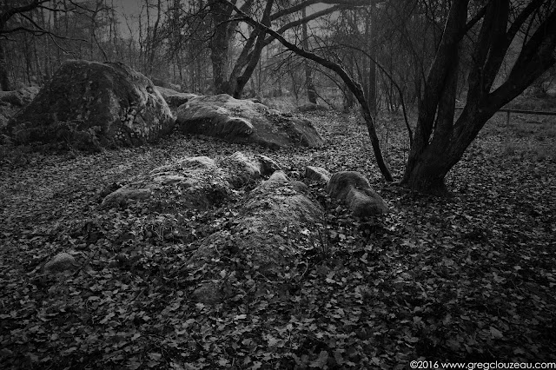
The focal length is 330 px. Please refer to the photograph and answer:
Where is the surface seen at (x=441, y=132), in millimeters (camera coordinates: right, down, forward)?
(3359, -1078, 6727)

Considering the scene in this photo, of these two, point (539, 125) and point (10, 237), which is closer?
point (10, 237)

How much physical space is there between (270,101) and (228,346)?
2285cm

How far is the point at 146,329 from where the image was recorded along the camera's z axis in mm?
3752

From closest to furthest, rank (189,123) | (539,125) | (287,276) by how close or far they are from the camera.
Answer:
(287,276) → (189,123) → (539,125)

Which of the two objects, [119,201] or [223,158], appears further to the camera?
[223,158]

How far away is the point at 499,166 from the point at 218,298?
8.76 m

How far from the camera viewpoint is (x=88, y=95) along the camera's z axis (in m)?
10.8

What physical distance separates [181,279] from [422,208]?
476 centimetres

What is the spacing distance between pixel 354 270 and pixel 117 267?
11.4ft

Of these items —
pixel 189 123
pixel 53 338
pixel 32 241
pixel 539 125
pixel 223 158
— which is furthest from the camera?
pixel 539 125

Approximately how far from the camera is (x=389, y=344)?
3471mm

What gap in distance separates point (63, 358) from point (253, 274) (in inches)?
89.5

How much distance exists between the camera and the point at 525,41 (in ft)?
18.3

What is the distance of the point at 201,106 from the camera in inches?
528

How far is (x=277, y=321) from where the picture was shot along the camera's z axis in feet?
12.7

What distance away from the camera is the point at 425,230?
572 cm

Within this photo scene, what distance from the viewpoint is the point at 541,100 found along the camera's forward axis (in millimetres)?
20328

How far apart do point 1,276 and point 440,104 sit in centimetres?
809

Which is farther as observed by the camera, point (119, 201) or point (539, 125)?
point (539, 125)

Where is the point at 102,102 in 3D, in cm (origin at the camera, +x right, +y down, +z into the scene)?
(-573, -272, 1074)

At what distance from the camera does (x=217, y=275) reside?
454 cm

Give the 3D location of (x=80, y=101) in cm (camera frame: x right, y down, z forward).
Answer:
(-647, -275, 1074)
